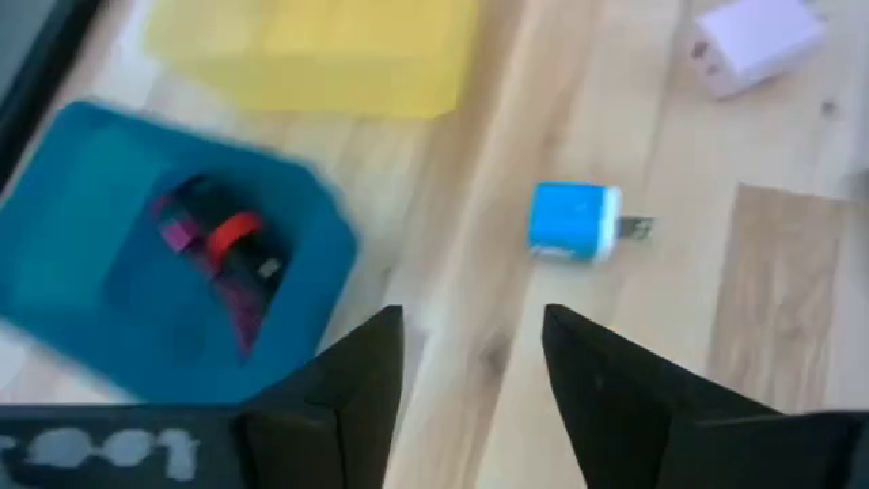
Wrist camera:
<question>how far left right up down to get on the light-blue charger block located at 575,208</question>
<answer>0.053 m to the right and 0.003 m up</answer>
